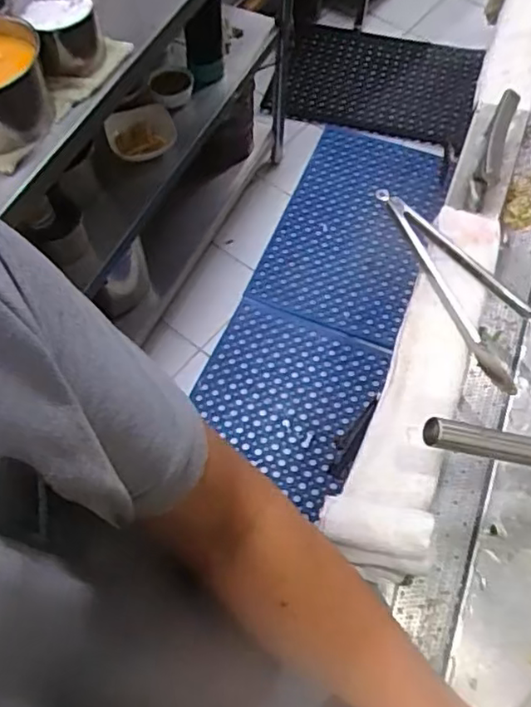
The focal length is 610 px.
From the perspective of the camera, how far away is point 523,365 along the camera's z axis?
0.851 meters

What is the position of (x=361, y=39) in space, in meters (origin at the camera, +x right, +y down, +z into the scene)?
(0.369, -1.230, 2.432)

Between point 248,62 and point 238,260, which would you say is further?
point 238,260

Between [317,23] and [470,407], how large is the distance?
2238mm

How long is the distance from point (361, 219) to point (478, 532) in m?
1.414

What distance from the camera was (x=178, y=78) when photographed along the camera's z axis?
1454mm

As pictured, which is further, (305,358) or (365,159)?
(365,159)

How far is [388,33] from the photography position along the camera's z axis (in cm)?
248.6

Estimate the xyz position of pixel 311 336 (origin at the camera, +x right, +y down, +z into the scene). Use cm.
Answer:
(13.2, -5.0, 181.1)

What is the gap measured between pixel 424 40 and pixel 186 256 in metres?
1.426

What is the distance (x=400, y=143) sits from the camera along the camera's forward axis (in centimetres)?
219.0

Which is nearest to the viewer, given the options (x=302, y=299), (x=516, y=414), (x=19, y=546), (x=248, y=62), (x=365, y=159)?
(x=19, y=546)

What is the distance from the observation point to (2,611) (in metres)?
0.193

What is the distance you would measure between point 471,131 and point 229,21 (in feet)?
2.890

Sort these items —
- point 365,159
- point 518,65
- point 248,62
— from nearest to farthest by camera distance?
1. point 518,65
2. point 248,62
3. point 365,159

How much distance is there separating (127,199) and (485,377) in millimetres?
969

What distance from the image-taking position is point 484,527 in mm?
756

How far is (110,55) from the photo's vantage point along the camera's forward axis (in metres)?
1.000

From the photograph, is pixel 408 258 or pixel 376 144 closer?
pixel 408 258

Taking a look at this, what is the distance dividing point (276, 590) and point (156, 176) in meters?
1.196

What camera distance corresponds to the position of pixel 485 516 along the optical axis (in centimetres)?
76.1

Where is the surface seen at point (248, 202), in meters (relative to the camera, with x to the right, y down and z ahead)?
(-0.061, -0.505, 2.035)

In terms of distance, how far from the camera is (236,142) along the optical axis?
177.9cm
